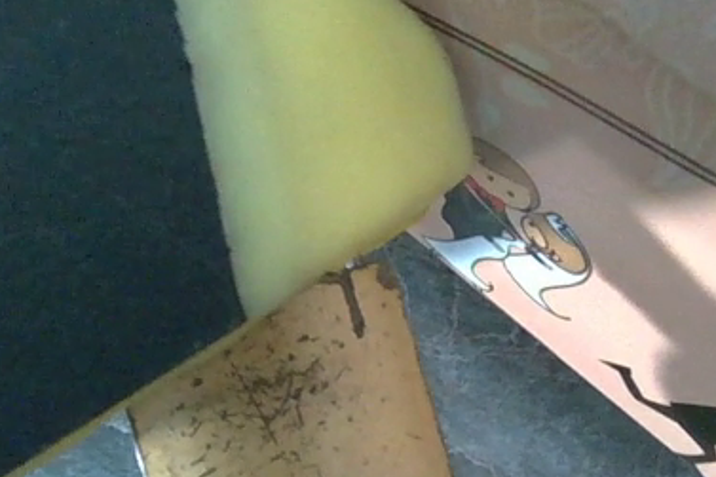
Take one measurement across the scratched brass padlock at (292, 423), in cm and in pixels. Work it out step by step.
Real size ≈ 2.9 cm
Endpoints: (144, 473), (425, 379)
Size in the image = sqrt((425 - 144)^2 + (473 - 379)^2) = 296 px
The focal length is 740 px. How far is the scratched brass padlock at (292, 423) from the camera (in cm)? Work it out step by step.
Depth = focal length * real size / size in the image = 740 * 2.9 / 296 = 7.2 cm
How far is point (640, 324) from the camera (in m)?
0.101
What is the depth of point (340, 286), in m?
0.075
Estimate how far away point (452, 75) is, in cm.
7.9
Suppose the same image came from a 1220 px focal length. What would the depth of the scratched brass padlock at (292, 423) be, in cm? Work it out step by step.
Depth = focal length * real size / size in the image = 1220 * 2.9 / 296 = 12.0 cm
